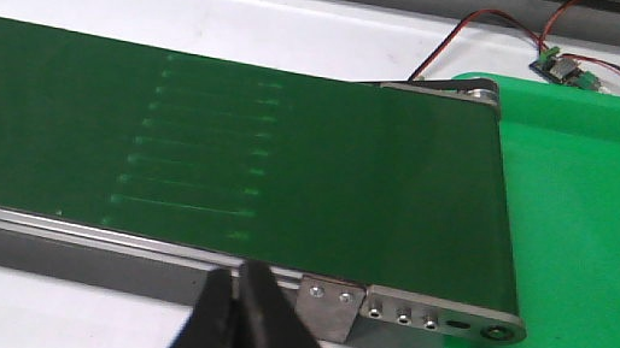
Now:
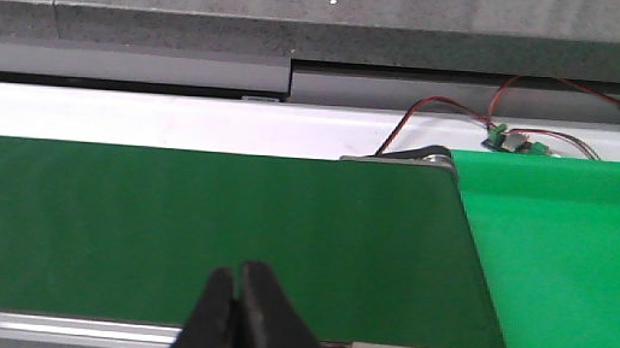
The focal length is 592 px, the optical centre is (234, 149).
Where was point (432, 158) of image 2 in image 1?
[477, 92]
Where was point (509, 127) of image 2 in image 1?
[561, 50]
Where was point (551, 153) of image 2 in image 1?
[600, 85]
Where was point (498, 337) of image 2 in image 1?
[512, 292]
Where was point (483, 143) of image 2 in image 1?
[530, 66]
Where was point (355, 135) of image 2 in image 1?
[398, 43]
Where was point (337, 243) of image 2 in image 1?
[368, 180]
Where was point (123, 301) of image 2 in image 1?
[157, 221]
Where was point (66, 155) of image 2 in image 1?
[103, 55]
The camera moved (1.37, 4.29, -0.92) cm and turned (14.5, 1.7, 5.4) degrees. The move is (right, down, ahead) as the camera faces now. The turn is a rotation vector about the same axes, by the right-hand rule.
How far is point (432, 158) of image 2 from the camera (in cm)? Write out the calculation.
In image 1: (477, 92)
Lens distortion: small
Without the rotation = (477, 92) rotated by (-14.5, -1.7, -5.4) degrees = (458, 221)
Parallax in y = 221 − 158 = 63 px
Pixels from centre = 221 − 149 = 72 px
Depth = (focal length × move down − pixels from centre × move ahead) / parallax = (592 × 4.29 − 72 × (-0.92)) / 63 = (2539.68 − (-66.24)) / 63 = 2605.92 / 63 = 41.4 cm
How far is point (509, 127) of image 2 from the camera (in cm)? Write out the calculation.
In image 1: (561, 50)
Lens distortion: small
Without the rotation = (561, 50) rotated by (-14.5, -1.7, -5.4) degrees = (530, 172)
Parallax in y = 172 − 127 = 45 px
Pixels from centre = 172 − 149 = 23 px
Depth = (focal length × move down − pixels from centre × move ahead) / parallax = (592 × 4.29 − 23 × (-0.92)) / 45 = (2539.68 − (-21.16)) / 45 = 2560.84 / 45 = 56.9 cm
